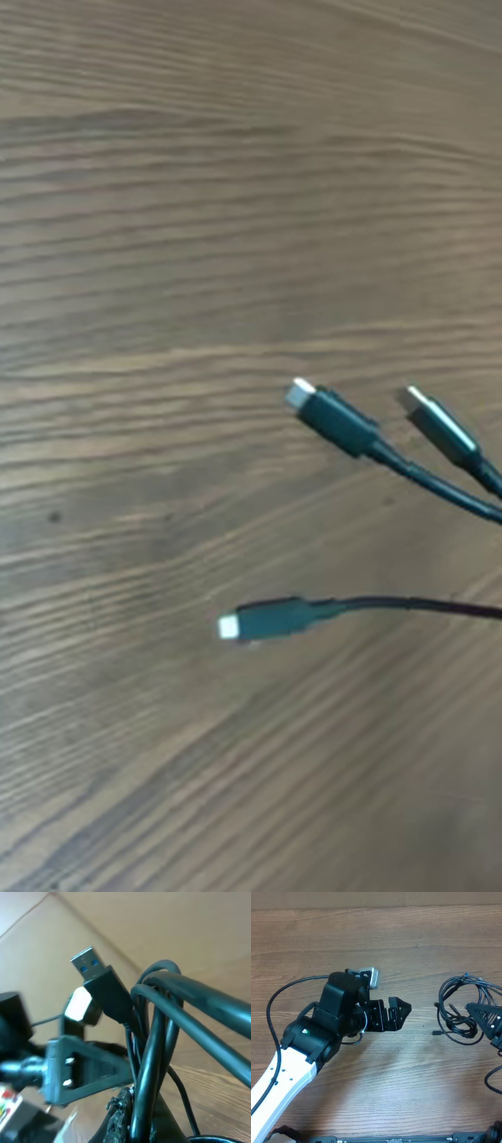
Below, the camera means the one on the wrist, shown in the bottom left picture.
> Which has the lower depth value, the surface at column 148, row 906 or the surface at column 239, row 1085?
The surface at column 239, row 1085
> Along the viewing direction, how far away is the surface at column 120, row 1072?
About 21.7 cm
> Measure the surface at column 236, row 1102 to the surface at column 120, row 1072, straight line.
About 28.6 cm
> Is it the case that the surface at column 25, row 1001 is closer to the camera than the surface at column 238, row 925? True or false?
False
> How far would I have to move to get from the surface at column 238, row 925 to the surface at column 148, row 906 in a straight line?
About 28.9 cm
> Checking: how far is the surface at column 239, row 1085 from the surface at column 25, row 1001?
About 85.1 cm
